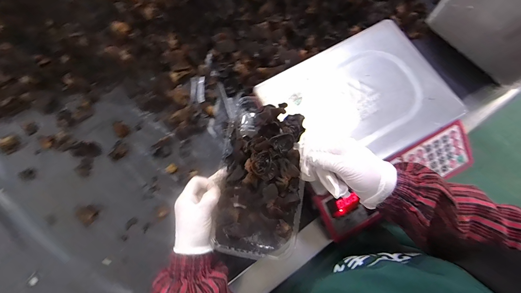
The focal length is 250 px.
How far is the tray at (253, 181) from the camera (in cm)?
37.7
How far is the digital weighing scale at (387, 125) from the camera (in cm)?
45.6
